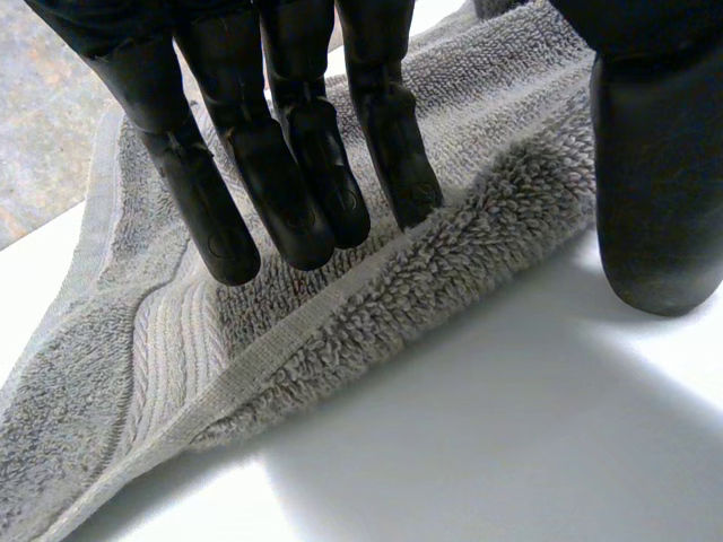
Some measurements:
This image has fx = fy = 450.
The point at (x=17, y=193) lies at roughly 57.9 centimetres from the camera.
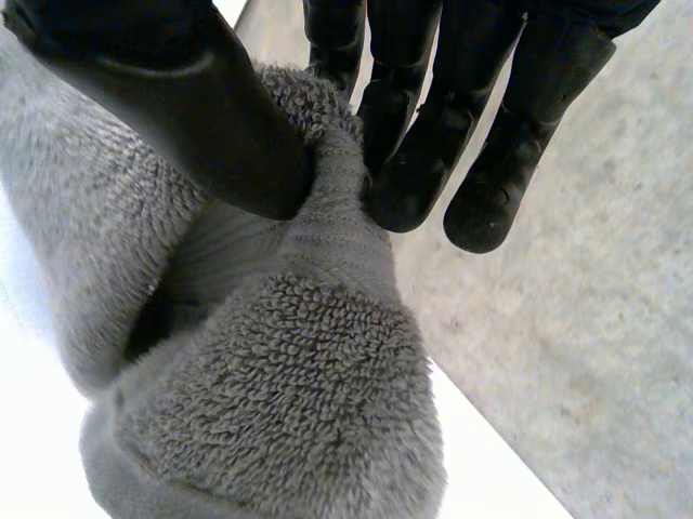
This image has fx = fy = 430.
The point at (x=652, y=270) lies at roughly 55.8 centimetres from the camera.
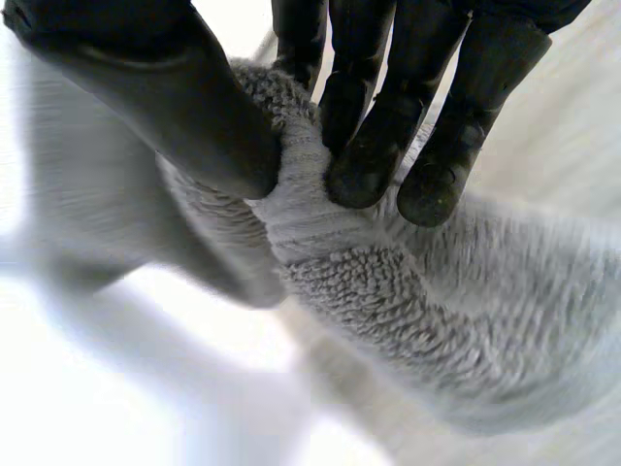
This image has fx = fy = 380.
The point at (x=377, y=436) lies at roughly 53.4 centimetres from the camera.
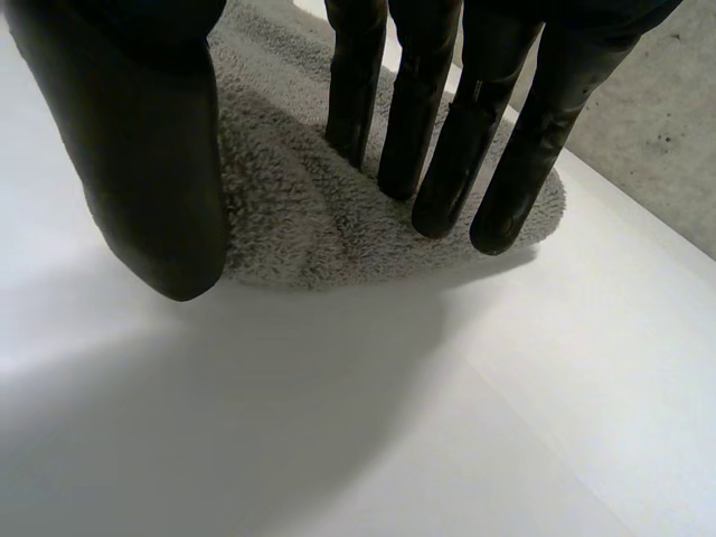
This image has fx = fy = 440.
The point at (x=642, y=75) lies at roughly 54.1 centimetres from the camera.
